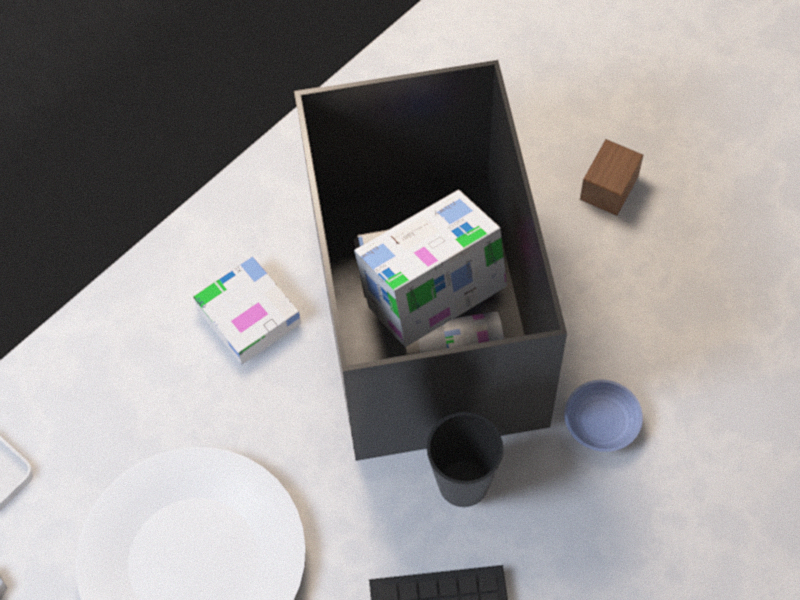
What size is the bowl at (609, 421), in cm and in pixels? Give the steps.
Real size ≈ 7.7 cm
Endpoints: (576, 388), (630, 442)
Size in pixels = sqrt((630 - 576)^2 + (442 - 388)^2) = 76 px
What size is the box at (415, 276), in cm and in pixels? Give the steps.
Real size ≈ 14.8 cm
Endpoints: (368, 305), (498, 228)
Size in pixels = sqrt((498 - 368)^2 + (305 - 228)^2) = 151 px
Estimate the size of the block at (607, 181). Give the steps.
Real size ≈ 7.1 cm
Endpoints: (596, 206), (625, 147)
Size in pixels = sqrt((625 - 596)^2 + (206 - 147)^2) = 66 px
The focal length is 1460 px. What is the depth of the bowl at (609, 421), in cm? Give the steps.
Distance from the camera = focal length * real size / size in pixels = 1460 * 7.7 / 76 = 147.9 cm
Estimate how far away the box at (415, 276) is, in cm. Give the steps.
Distance from the camera = focal length * real size / size in pixels = 1460 * 14.8 / 151 = 143.1 cm
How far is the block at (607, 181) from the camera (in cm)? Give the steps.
Distance from the camera = focal length * real size / size in pixels = 1460 * 7.1 / 66 = 157.1 cm
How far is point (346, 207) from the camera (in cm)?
160.0
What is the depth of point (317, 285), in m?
1.561
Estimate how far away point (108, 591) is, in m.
1.402
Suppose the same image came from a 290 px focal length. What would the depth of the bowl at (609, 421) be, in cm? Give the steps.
Distance from the camera = focal length * real size / size in pixels = 290 * 7.7 / 76 = 29.4 cm
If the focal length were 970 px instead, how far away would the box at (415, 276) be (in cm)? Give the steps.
Distance from the camera = focal length * real size / size in pixels = 970 * 14.8 / 151 = 95.1 cm
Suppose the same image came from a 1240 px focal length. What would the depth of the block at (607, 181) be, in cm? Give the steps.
Distance from the camera = focal length * real size / size in pixels = 1240 * 7.1 / 66 = 133.4 cm
